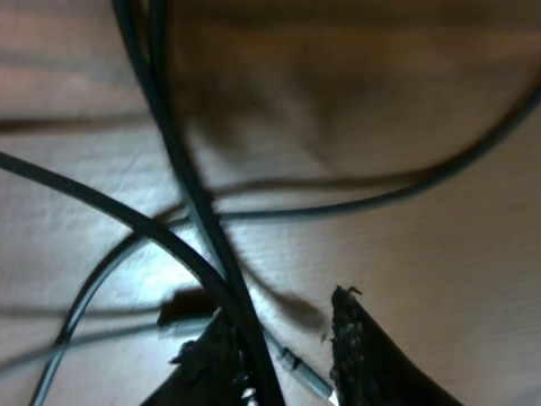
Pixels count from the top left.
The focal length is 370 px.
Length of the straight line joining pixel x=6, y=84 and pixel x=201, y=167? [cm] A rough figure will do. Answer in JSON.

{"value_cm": 6}

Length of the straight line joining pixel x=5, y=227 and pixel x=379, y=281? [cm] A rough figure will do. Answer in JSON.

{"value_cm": 15}

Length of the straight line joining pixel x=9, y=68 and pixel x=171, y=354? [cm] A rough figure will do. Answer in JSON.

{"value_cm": 12}

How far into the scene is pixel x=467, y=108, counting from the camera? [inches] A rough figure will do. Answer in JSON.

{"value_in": 5}

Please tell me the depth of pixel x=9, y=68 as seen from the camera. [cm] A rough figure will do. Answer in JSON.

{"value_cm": 11}

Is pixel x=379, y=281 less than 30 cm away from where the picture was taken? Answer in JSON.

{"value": true}

